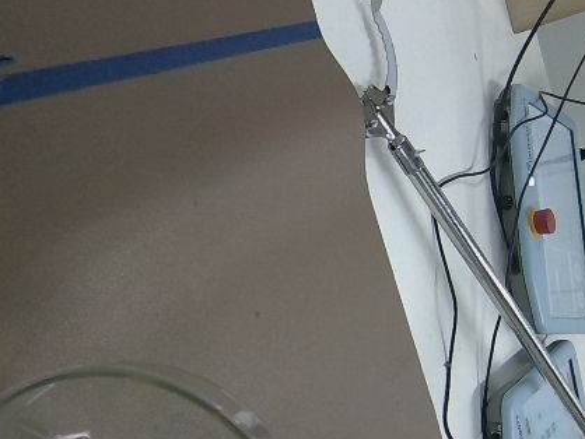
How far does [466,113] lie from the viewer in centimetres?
72.8

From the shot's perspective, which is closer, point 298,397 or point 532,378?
point 298,397

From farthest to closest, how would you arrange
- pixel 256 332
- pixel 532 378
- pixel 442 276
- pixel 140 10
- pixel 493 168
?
1. pixel 493 168
2. pixel 532 378
3. pixel 442 276
4. pixel 256 332
5. pixel 140 10

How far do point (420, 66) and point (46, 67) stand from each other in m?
0.49

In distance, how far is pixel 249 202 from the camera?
300 millimetres

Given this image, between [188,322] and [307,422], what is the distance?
8.7 centimetres

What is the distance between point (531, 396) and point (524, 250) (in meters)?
0.15

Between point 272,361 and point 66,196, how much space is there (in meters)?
0.12

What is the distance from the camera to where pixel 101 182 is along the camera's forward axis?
241 mm

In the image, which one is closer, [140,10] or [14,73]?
[14,73]

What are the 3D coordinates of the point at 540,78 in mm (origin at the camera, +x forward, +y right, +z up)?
(908, 339, 192)

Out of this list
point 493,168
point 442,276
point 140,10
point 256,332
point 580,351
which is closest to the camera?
point 140,10

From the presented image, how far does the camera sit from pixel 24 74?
22.4 centimetres

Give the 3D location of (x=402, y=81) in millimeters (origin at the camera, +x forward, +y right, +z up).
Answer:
(630, 105, 132)

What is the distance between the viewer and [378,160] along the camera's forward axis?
579 millimetres

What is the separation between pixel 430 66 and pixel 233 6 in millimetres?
409

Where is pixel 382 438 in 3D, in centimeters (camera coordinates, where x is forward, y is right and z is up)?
(35.4, 4.9, -11.8)

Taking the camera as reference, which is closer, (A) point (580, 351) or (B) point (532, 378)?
(B) point (532, 378)

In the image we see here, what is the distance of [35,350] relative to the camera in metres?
0.21

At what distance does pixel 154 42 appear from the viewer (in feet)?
0.89

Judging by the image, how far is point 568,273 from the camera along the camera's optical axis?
81.3 cm

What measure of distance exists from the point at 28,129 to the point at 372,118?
14.81 inches

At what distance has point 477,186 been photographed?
0.72m
